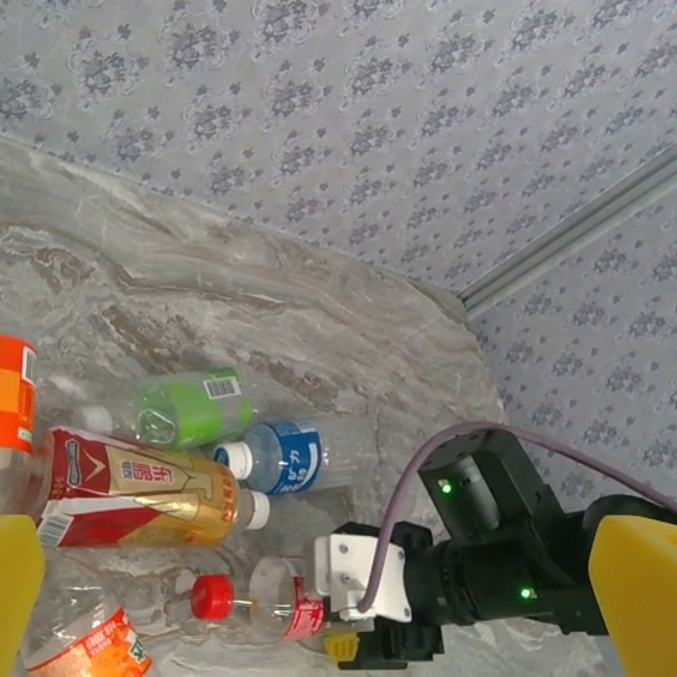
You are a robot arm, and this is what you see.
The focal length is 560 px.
The correct sideways move for the gripper to avoid the red cap @ [213, 591] is to the right.
In this shot, the vertical image direction of the red cap @ [213, 591] with respect to the blue-labelled bottle @ [282, 457] is down.
Increasing the gripper's distance from the blue-labelled bottle @ [282, 457] requires a lateral move to the right.
